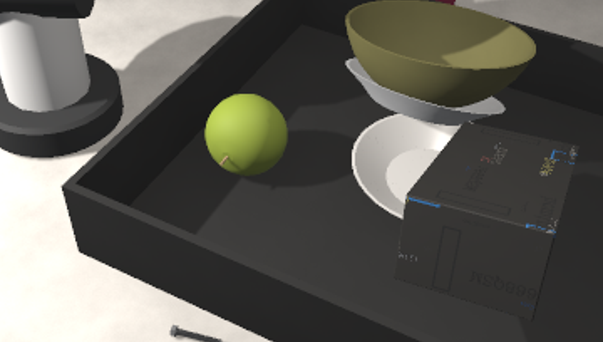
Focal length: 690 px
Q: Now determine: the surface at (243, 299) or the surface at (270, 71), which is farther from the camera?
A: surface at (270, 71)
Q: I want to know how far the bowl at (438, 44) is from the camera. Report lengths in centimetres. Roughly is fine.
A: 68
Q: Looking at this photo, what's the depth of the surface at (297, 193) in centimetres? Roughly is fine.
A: 61
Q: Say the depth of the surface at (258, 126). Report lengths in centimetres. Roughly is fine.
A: 58
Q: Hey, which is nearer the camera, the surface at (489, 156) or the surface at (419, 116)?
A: surface at (489, 156)
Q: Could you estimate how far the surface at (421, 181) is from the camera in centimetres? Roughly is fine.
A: 46
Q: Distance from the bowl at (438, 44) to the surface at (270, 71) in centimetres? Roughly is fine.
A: 18
